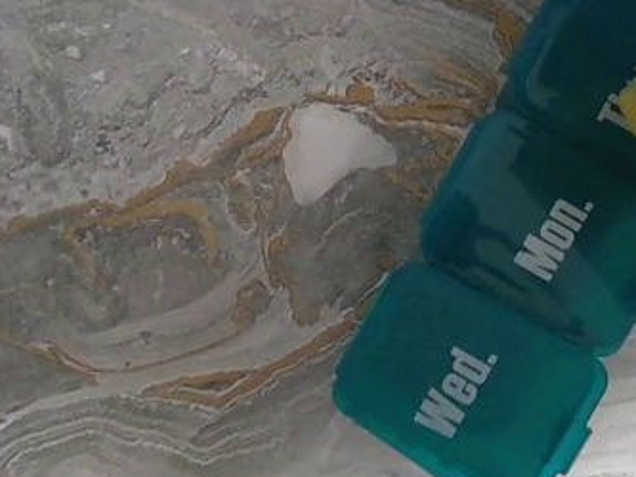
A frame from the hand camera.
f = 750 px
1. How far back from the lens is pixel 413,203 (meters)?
0.148
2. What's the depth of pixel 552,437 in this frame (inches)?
4.4
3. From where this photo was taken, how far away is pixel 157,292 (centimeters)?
15.2
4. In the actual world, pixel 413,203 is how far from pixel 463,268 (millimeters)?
28
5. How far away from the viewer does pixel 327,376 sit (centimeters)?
14.9
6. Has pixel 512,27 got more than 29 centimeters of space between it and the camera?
No.
